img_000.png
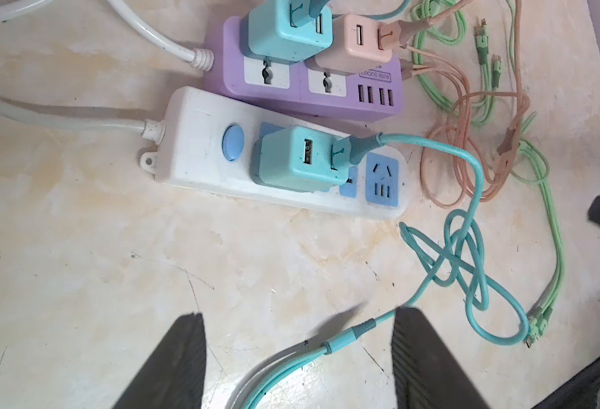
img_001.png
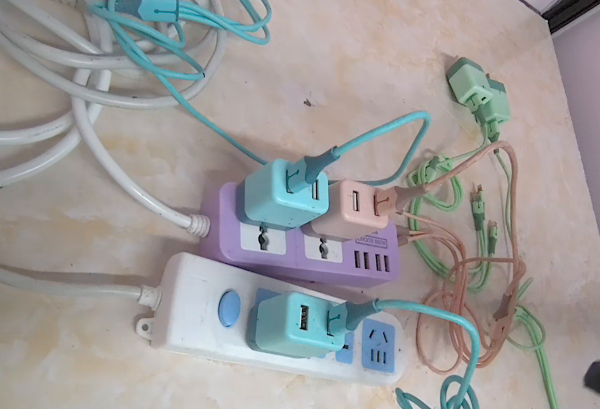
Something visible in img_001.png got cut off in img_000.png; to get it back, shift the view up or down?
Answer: Up
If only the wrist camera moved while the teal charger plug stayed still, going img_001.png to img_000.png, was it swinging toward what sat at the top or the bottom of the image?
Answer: The bottom
